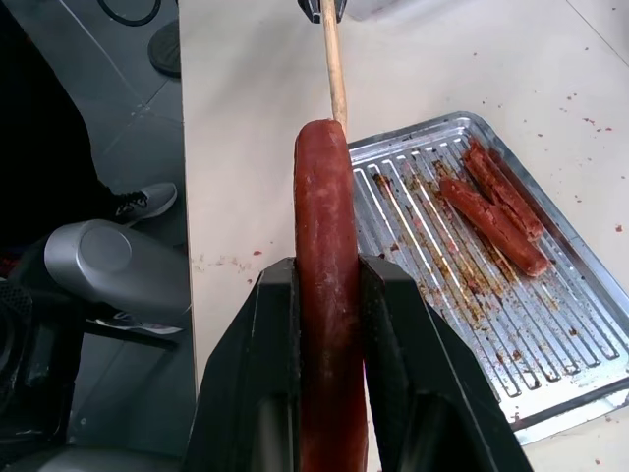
What's the depth to point (368, 258)?
(A) 0.8 inches
(B) 3.6 inches
(C) 8.0 inches
(D) 1.7 inches
Answer: B
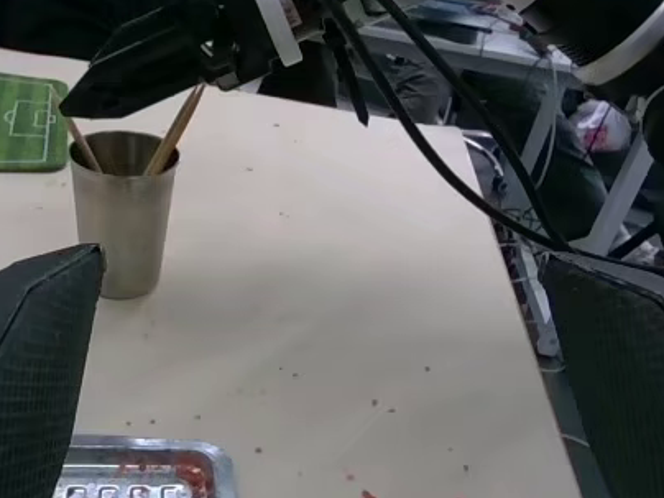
What's the depth to point (138, 337)?
(A) 13.8 inches
(B) 3.9 inches
(C) 7.3 inches
(D) 26.0 inches
Answer: A
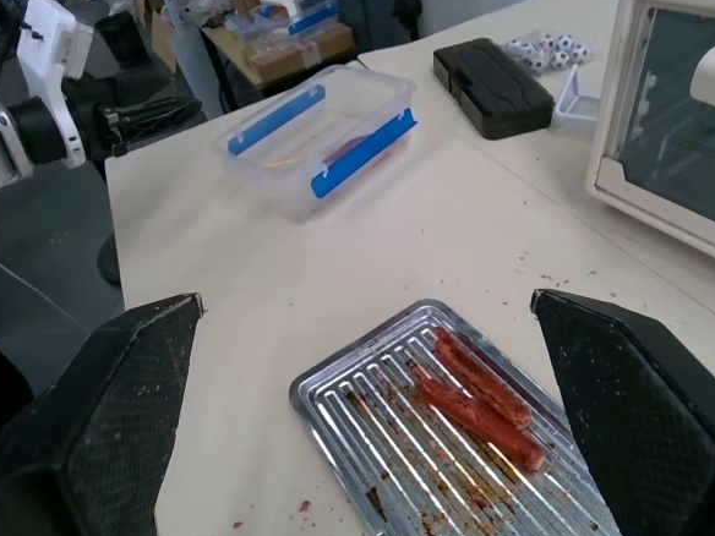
What's the depth to point (424, 130)?
(A) 14.1 inches
(B) 8.7 inches
(C) 22.9 inches
(D) 37.1 inches
Answer: C
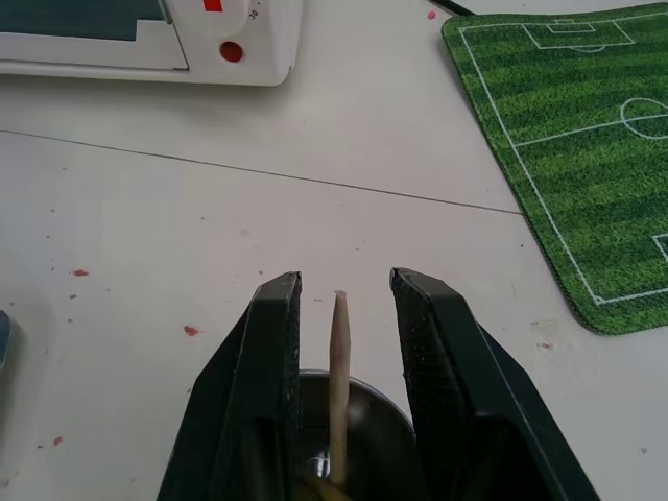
What's the depth to point (318, 134)?
(A) 15.0 inches
(B) 10.6 inches
Answer: B
